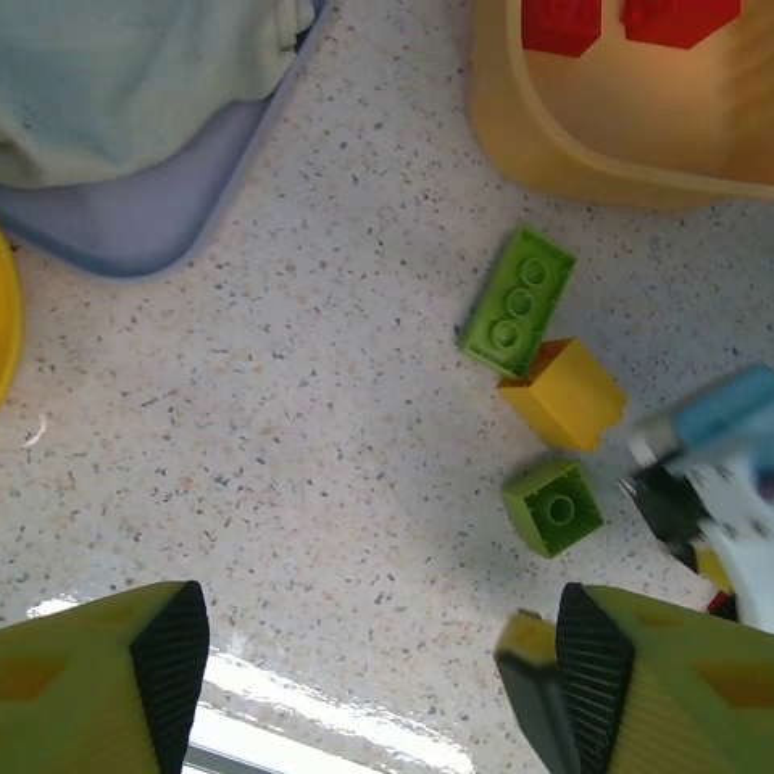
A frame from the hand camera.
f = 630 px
Prompt: How far laterally do the gripper fingers have to travel to be aligned with the oblong green brick at x=518, y=302?
Response: 60 mm right

Prompt: The small square green brick at x=553, y=508 sideways from the fingers: how far?
Response: 77 mm right

Prompt: How far sideways must you move the gripper to be aligned with the yellow brick at x=563, y=392?
Response: 75 mm right

Prompt: What forward advance puts the fingertips level with the oblong green brick at x=518, y=302?
Response: 205 mm

